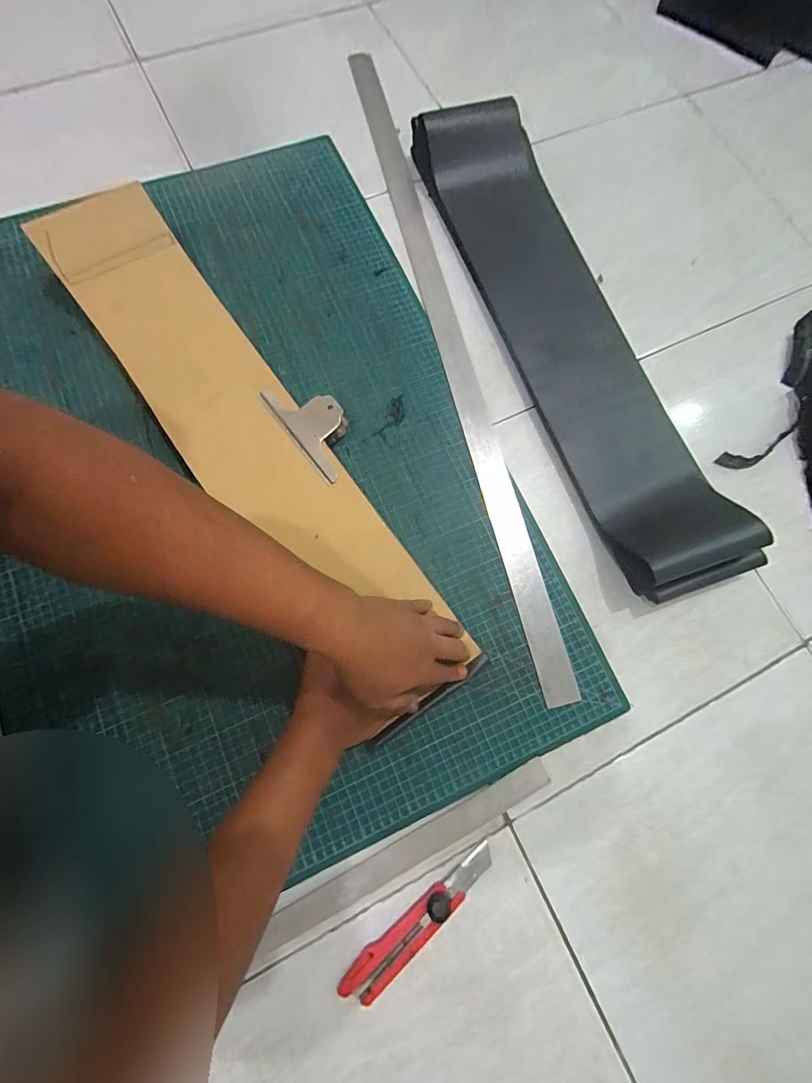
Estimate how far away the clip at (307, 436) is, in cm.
49.6
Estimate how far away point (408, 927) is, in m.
0.379
